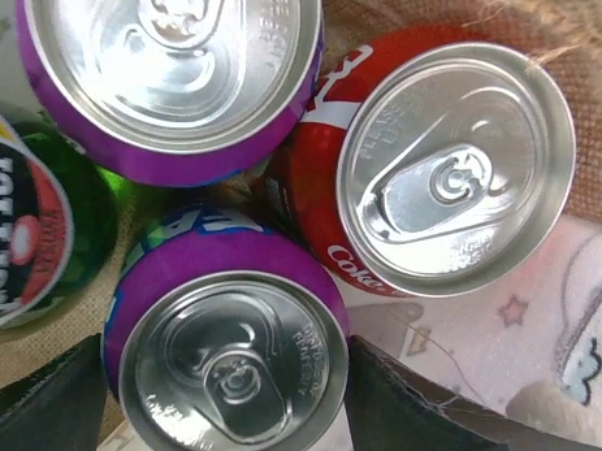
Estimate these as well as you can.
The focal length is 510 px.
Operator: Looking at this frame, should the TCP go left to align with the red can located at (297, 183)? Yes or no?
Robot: No.
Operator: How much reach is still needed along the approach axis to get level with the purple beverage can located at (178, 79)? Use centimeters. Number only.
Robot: 1.1
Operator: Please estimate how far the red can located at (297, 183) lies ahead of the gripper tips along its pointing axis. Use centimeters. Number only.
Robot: 1.1
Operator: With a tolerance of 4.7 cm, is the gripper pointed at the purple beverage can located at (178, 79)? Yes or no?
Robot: No.
